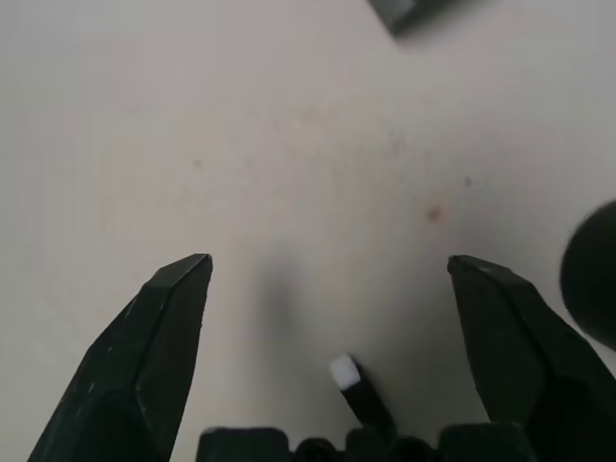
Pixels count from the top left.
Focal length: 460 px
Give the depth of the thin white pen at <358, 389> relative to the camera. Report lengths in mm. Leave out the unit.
172
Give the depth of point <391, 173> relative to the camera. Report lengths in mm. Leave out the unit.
165
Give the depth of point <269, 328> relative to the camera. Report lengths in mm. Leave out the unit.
169
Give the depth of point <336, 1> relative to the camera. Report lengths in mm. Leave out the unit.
158
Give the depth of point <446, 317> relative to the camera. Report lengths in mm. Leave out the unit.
172
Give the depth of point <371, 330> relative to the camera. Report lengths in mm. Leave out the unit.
171
